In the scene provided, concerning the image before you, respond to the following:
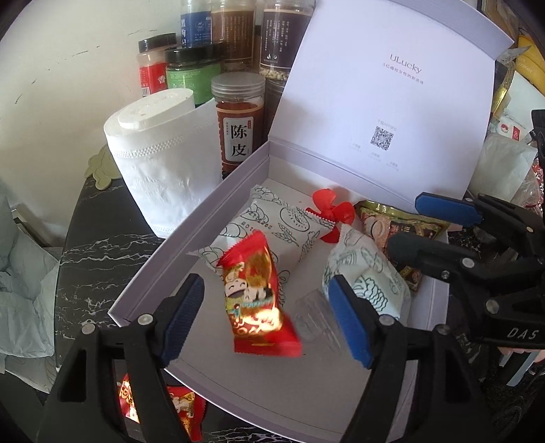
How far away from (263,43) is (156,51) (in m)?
0.154

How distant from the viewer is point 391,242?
105 mm

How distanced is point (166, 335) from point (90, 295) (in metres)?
0.176

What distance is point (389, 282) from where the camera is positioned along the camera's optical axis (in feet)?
0.436

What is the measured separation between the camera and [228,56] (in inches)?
8.34

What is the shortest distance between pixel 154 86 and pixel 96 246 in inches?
9.14

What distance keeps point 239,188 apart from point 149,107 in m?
0.113

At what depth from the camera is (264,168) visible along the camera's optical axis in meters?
0.237

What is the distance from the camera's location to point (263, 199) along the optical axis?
0.638 ft

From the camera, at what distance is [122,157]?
0.378 ft

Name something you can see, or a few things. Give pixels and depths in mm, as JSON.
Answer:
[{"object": "dark snack bag", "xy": [403, 232], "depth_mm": 99}, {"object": "open lilac gift box", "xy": [190, 239], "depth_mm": 165}, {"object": "white bread-print packet", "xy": [364, 274], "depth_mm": 134}, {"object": "black marble table", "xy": [96, 253], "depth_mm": 181}, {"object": "red bow", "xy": [333, 213], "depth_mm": 202}, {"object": "white tissue roll", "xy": [162, 162], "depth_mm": 127}]

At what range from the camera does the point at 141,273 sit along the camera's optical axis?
0.124 metres

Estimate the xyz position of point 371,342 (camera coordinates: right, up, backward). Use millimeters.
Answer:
(39, -47, -67)

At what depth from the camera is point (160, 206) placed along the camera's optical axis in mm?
158

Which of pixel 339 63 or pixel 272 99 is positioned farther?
pixel 272 99

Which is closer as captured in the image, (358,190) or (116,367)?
(116,367)

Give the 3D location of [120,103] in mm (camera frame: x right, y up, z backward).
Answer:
(-277, 216, -274)

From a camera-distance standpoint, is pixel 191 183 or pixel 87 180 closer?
pixel 191 183
